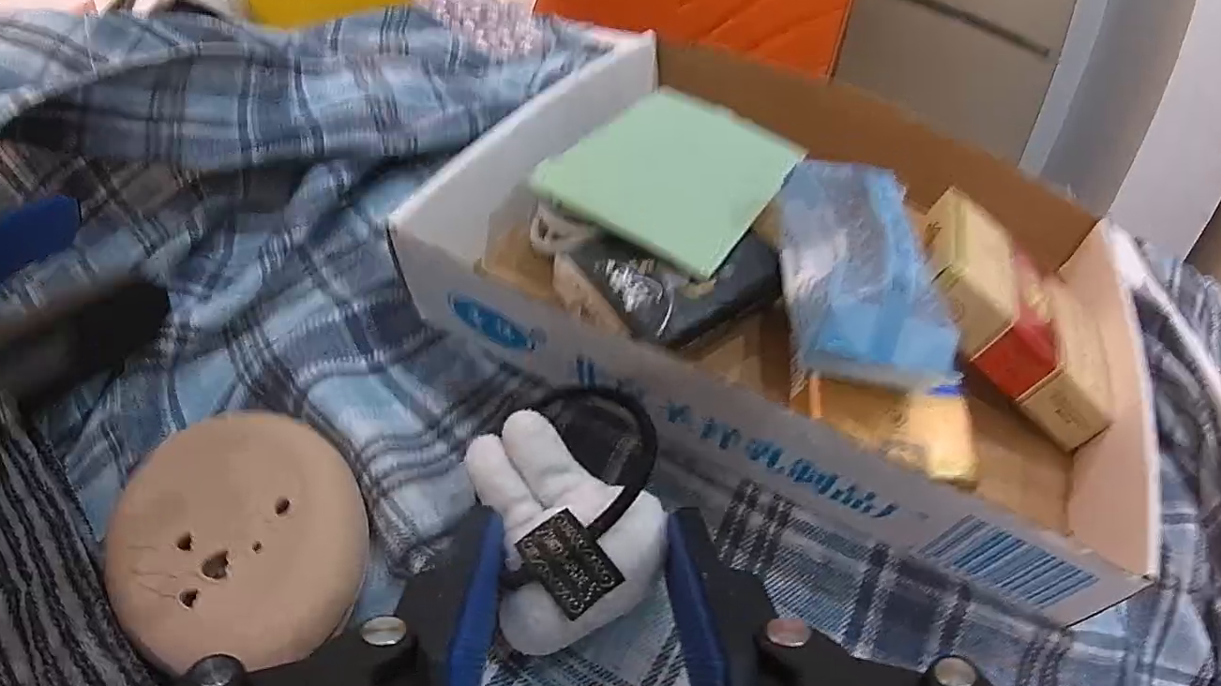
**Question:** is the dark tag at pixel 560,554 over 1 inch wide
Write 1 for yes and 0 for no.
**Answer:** 0

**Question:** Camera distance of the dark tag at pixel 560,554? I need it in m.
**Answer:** 0.114

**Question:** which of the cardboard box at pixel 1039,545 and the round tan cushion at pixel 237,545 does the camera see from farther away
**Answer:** round tan cushion

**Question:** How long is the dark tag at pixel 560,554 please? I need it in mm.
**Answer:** 20

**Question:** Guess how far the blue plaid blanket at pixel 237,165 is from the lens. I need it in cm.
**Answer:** 19.3

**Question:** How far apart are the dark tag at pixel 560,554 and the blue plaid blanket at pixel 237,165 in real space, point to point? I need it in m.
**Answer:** 0.197

